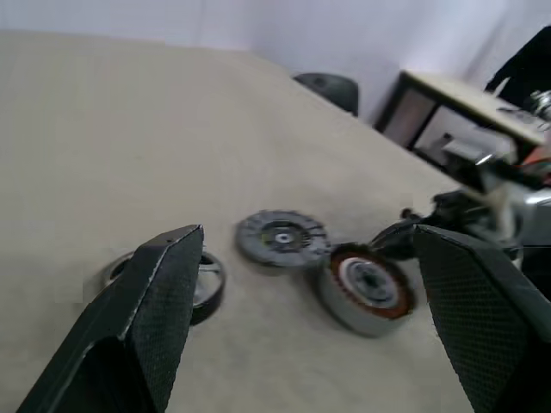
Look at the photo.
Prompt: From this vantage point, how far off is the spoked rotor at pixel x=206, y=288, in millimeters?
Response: 242 mm

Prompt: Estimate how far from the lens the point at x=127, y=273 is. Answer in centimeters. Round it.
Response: 7 cm

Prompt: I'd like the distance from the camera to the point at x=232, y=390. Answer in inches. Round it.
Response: 8 in

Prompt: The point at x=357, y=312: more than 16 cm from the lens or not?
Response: Yes

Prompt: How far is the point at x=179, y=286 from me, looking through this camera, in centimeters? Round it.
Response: 8 cm

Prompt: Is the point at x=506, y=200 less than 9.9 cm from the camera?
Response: No

